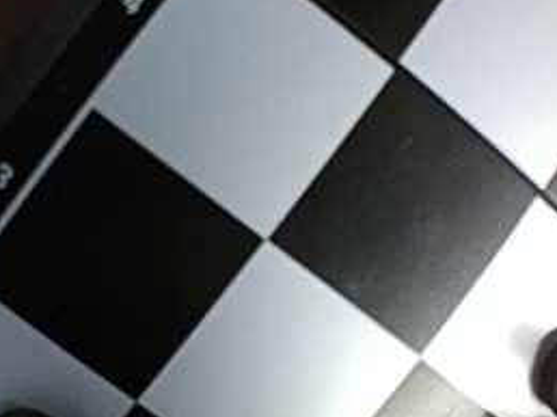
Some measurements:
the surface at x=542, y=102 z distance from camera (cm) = 11.1
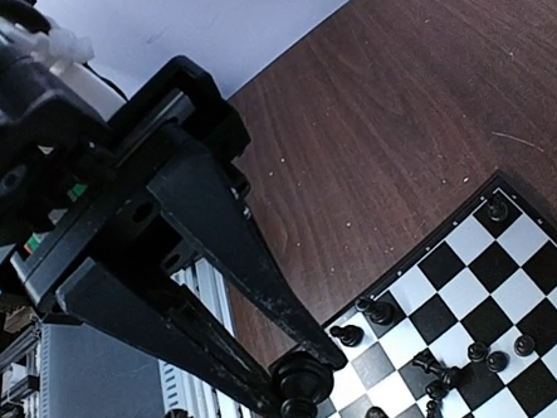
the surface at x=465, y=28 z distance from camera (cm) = 43.1
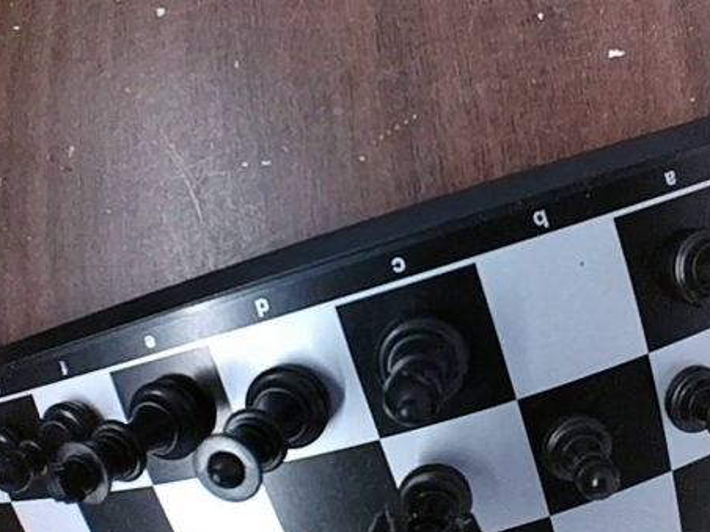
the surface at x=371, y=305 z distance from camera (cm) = 11.4
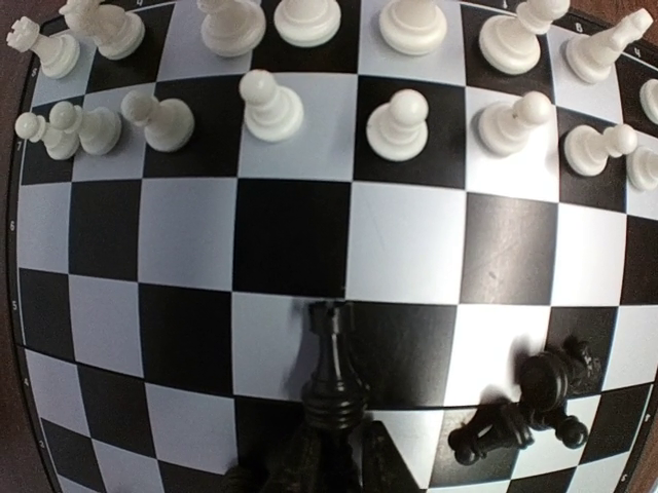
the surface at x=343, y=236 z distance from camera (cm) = 9.2
